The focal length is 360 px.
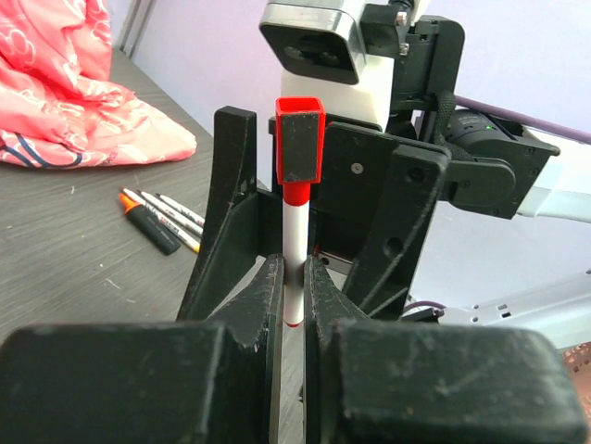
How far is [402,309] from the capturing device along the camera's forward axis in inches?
8.01

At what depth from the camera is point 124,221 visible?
444mm

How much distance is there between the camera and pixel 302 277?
0.14 metres

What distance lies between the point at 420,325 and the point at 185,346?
0.02m

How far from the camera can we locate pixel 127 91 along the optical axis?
21.27 inches

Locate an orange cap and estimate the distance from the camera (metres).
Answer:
[128,202], 0.452 metres

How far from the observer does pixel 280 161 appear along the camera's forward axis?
10.5cm

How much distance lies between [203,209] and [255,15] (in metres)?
0.38

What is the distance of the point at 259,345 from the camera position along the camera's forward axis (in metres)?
0.07

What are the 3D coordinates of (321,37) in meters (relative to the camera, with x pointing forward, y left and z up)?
(0.146, -0.011, 0.075)

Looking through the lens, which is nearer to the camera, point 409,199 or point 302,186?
point 302,186

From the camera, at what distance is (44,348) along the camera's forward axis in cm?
3.3

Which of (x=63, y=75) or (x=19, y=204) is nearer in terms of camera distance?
(x=19, y=204)

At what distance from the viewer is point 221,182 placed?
7.63 inches

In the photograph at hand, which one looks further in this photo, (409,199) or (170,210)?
(170,210)

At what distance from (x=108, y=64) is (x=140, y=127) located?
0.335 feet

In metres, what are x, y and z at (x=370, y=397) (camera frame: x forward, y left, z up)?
(0.037, -0.008, -0.018)

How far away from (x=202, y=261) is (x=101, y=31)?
0.46 metres

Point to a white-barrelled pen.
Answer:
[294,232]
